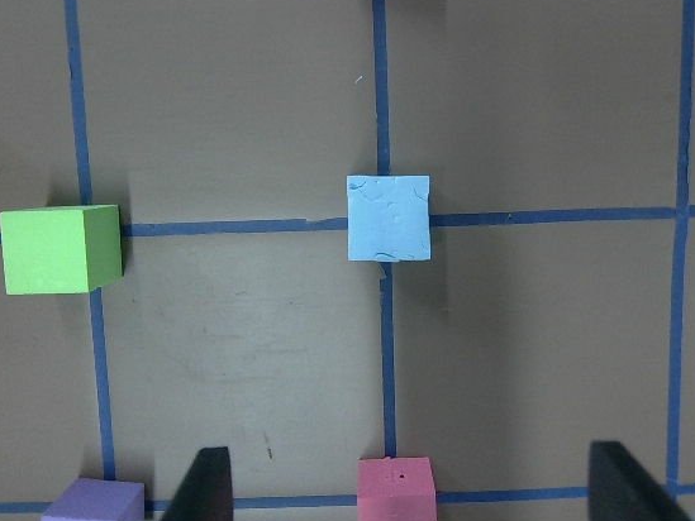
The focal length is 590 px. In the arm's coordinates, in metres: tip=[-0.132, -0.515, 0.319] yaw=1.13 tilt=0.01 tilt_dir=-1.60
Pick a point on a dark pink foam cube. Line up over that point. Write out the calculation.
Dark pink foam cube: pixel (399, 497)
Where the gripper would land: (379, 273)
Error right in the picture ≈ 0.012 m
Error up in the picture ≈ -0.161 m
Picture right, in the arm's axes = (cos(yaw), sin(yaw)) = (cos(1.13), sin(1.13)) = (0.427, 0.904)
Picture up, in the arm's axes = (-sin(yaw), cos(yaw)) = (-0.904, 0.427)
Move = error right · picture right + error up · picture up = 0.012 · (0.427, 0.904) + (-0.161) · (-0.904, 0.427) = (0.151, -0.058) m
Target = tip + move = (-0.132, -0.515) + (0.151, -0.058) = (0.019, -0.573) m
Distance to move = √(0.151² + (-0.058)²) = 0.162 m
Lined up already (within 0.02 m)? 0.162 ≥ 0.02, so no
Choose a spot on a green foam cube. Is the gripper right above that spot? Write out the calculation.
Green foam cube: pixel (61, 247)
Where the gripper would land: (379, 273)
Error right in the picture ≈ -0.224 m
Error up in the picture ≈ 0.032 m
Picture right, in the arm's axes = (cos(yaw), sin(yaw)) = (cos(1.13), sin(1.13)) = (0.427, 0.904)
Picture up, in the arm's axes = (-sin(yaw), cos(yaw)) = (-0.904, 0.427)
Move = error right · picture right + error up · picture up = -0.224 · (0.427, 0.904) + 0.032 · (-0.904, 0.427) = (-0.125, -0.189) m
Target = tip + move = (-0.132, -0.515) + (-0.125, -0.189) = (-0.257, -0.704) m
Distance to move = √((-0.125)² + (-0.189)²) = 0.227 m
Lined up (within 0.02 m)? 0.227 ≥ 0.02, so no
